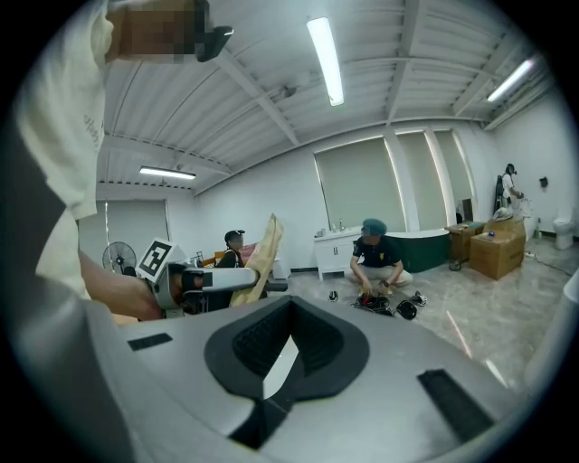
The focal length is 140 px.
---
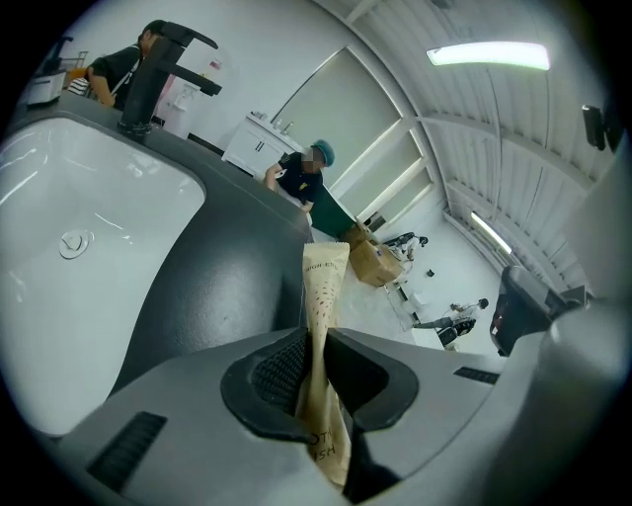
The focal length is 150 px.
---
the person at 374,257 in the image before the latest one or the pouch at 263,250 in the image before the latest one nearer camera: the pouch
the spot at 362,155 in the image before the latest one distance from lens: 2.50 m
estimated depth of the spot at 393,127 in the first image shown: 2.05 m
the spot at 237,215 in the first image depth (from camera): 3.64 m
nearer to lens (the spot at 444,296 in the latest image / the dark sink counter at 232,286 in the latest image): the dark sink counter at 232,286 in the latest image
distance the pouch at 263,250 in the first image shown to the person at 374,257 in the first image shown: 1.57 m
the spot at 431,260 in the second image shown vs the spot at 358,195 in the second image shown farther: the spot at 431,260 in the second image shown
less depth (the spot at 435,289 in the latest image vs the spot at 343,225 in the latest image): the spot at 343,225 in the latest image
